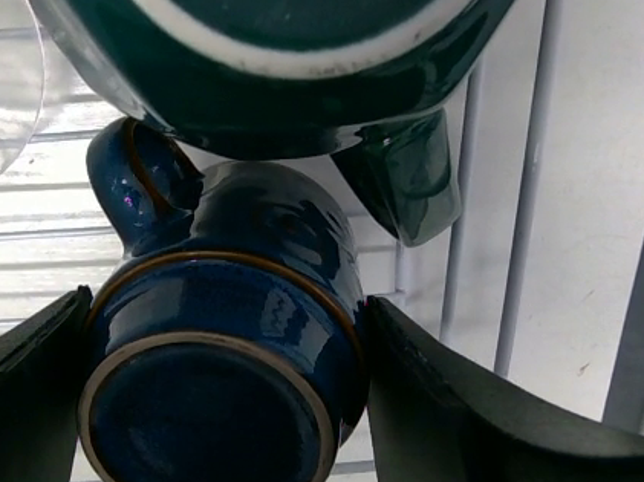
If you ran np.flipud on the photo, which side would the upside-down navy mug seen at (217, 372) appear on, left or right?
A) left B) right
A) left
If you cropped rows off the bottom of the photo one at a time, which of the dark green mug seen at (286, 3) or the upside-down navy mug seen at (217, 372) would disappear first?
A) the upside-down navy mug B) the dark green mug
A) the upside-down navy mug
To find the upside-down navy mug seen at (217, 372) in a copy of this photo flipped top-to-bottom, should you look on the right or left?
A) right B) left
B) left
